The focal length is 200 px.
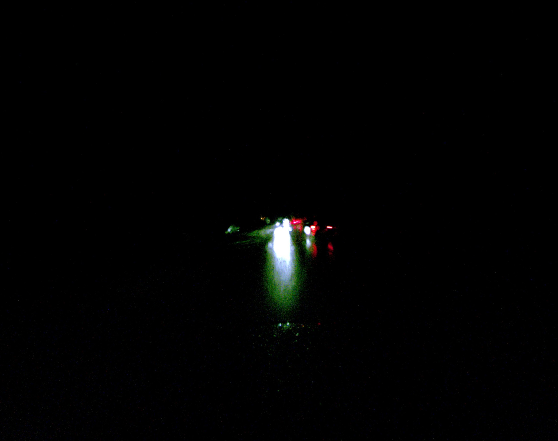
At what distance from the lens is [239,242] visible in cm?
1637

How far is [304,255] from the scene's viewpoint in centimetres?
920

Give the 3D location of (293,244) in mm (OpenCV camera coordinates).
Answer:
(879, 1493, 13129)

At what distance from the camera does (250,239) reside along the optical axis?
18.1 metres

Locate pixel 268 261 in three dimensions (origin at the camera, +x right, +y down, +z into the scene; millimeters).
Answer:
(-470, 1617, 8095)

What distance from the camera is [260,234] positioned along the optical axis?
23581 mm

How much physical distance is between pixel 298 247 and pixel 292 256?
290cm

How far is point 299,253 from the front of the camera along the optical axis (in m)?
9.84

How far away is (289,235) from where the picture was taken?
68.7ft

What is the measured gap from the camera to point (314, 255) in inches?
362

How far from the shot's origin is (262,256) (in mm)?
9347

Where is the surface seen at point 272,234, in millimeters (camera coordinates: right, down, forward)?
(-868, 1389, 22853)

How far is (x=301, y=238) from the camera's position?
56.2ft

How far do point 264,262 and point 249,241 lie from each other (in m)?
8.59
